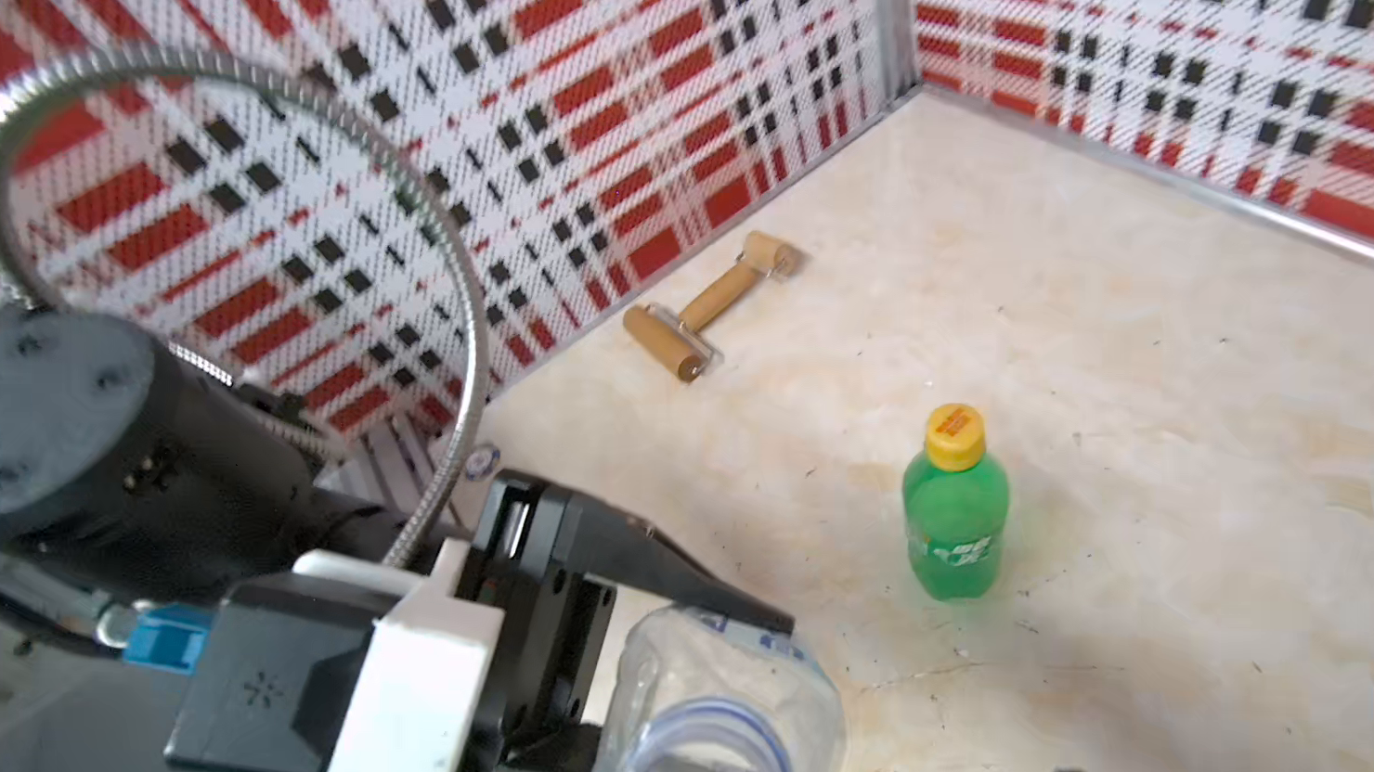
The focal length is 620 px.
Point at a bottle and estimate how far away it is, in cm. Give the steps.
Pixel: (957, 488)
Edge pixels: (903, 501), (1008, 501)
Apparent size = 1008 - 903 = 105 px
Actual size ≈ 5.8 cm
Distance = focal length · actual size / apparent size = 620 · 5.8 / 105 = 34.2 cm
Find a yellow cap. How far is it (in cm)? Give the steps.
Pixel: (957, 426)
Edge pixels: (955, 404), (955, 471)
Apparent size = 471 - 404 = 67 px
Actual size ≈ 3.3 cm
Distance = focal length · actual size / apparent size = 620 · 3.3 / 67 = 30.5 cm
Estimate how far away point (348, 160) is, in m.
0.535
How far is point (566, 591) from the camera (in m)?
0.205
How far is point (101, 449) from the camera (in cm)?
15.2
